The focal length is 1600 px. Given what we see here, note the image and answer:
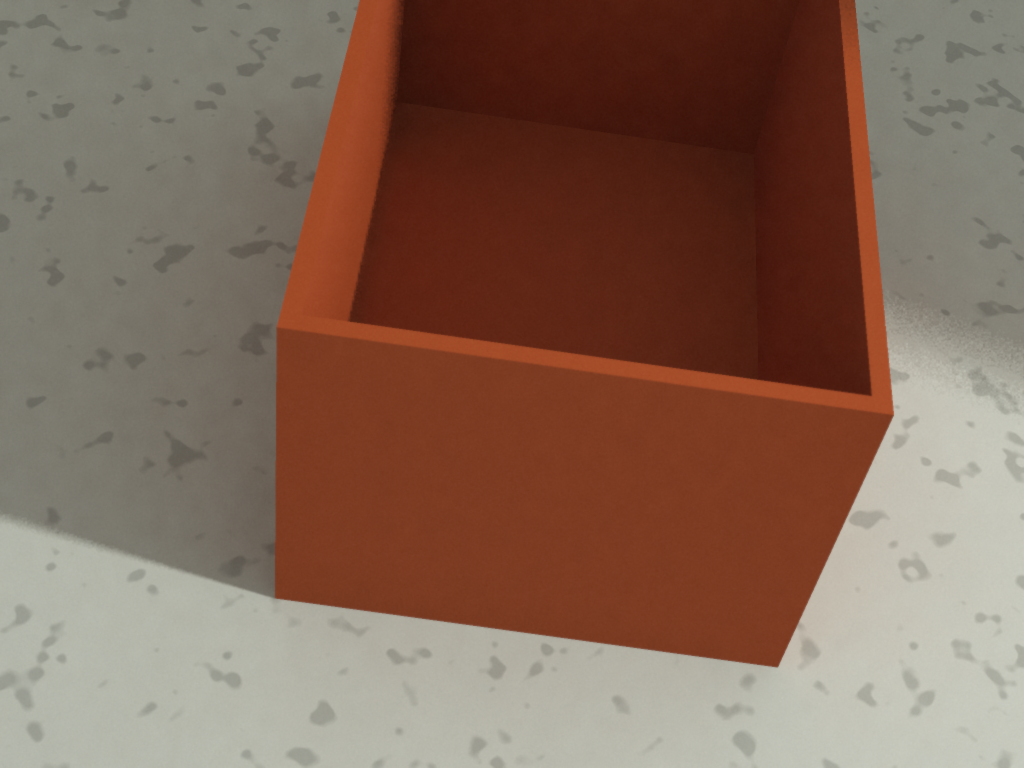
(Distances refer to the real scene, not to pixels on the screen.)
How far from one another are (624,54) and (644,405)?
16.4cm

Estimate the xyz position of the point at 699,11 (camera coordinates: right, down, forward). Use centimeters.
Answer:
(4.6, -9.2, 39.7)

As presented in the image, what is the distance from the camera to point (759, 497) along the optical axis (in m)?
0.29

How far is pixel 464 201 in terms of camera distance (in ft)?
1.33

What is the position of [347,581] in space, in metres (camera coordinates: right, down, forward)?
(-0.033, 0.039, 0.318)

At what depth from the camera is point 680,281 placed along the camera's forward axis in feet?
1.29

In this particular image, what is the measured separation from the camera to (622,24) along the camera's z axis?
402mm

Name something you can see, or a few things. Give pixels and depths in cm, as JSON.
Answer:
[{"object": "bin", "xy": [596, 245], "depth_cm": 39.9}]

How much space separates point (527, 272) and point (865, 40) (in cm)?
15.1

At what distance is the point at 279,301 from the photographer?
37.9 cm

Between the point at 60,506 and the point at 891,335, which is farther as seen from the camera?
the point at 891,335

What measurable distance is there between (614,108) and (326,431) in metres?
0.17

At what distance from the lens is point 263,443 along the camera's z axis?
35.0cm

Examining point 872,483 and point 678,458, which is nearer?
point 678,458

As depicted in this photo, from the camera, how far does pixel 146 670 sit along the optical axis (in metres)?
0.31

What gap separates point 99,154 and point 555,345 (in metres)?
0.13

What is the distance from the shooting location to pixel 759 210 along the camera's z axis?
408 mm

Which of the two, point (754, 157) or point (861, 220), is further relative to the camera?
point (754, 157)
